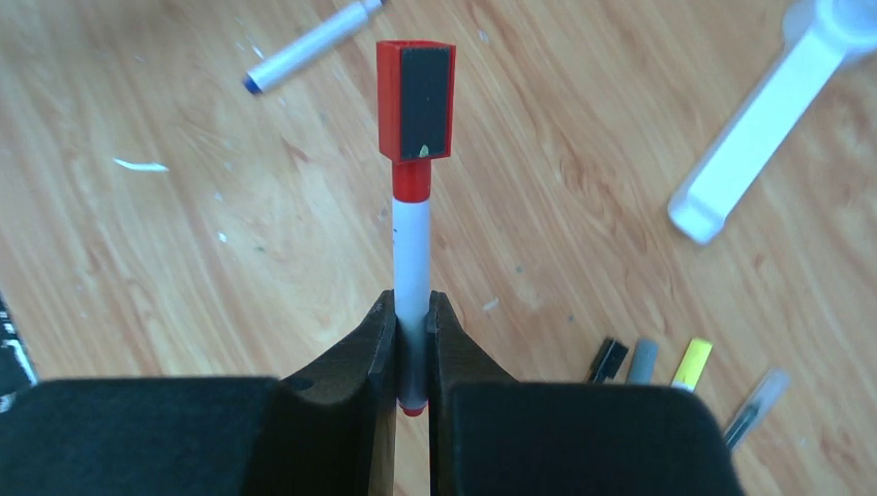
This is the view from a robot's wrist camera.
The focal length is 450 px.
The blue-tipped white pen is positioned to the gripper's left.
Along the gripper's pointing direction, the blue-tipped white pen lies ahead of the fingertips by 21.8 cm.
